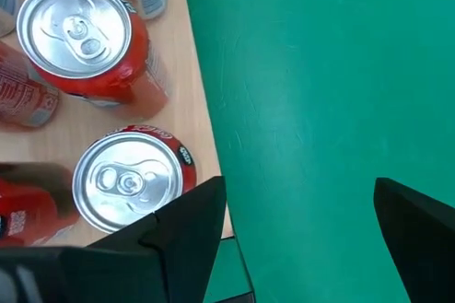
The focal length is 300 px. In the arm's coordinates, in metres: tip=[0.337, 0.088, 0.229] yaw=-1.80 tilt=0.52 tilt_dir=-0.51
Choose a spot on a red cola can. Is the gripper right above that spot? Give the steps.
Red cola can: at (134, 172)
Spot straight below the gripper: (249, 183)
Error right in the image ≈ -0.073 m
Error up in the image ≈ 0.006 m
Image right, in the arm's axes = (cos(yaw), sin(yaw)) = (cos(-1.80), sin(-1.80)) = (-0.227, -0.974)
Image up, in the arm's axes = (-sin(yaw), cos(yaw)) = (0.974, -0.227)
Move = error right * image right + error up * image up = -0.073 * (-0.227, -0.974) + 0.006 * (0.974, -0.227) = (0.022, 0.070) m
Target = tip + move = (0.337, 0.088) + (0.022, 0.070) = (0.359, 0.158) m
Distance to move = sqrt(0.022^2 + 0.070^2) = 0.073 m
Lined up (within 0.02 m)? 0.073 >= 0.02, so no
